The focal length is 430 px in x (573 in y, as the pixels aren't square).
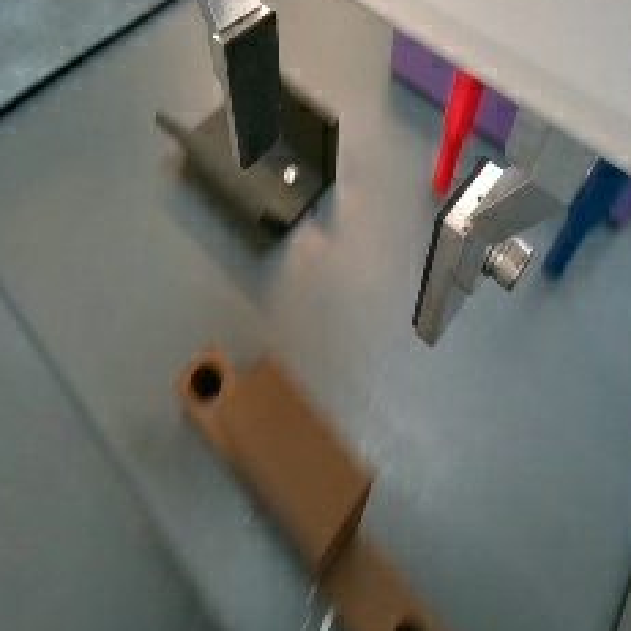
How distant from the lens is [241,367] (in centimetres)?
28.9

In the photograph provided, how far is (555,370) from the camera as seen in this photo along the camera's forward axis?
11.41 inches

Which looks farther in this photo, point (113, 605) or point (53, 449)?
point (53, 449)

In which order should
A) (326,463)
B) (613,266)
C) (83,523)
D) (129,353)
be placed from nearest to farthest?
(326,463) → (83,523) → (129,353) → (613,266)

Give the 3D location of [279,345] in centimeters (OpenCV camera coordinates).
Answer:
(-2.5, 1.6, 29.6)

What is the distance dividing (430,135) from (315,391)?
0.21 m

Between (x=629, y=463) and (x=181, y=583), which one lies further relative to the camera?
(x=629, y=463)

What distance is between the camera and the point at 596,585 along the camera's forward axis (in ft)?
0.78

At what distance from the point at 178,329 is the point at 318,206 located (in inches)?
5.17

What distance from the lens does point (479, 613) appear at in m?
0.23

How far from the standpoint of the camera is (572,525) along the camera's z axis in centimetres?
25.0

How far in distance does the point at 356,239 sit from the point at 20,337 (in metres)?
0.24

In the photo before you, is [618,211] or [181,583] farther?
[618,211]

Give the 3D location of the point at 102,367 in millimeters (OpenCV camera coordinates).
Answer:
(-145, 26, 289)

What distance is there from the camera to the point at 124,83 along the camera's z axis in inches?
16.00

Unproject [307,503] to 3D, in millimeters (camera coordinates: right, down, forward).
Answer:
(-3, 52, 156)

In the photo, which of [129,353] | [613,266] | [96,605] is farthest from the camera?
[613,266]

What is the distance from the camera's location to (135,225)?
33.7 centimetres

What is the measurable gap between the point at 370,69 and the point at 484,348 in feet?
0.79

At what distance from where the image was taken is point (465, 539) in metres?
0.25

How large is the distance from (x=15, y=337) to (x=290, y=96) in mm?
235

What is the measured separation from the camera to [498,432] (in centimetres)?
27.2

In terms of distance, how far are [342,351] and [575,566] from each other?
6.51 inches
